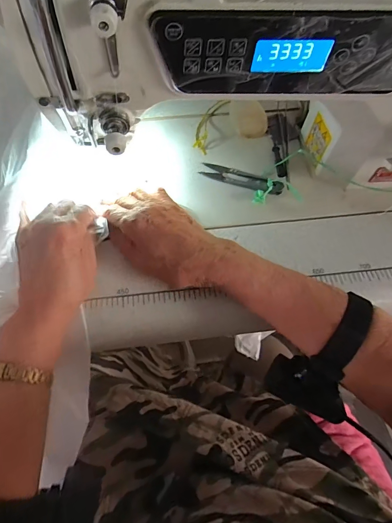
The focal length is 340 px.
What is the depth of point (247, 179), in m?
0.404
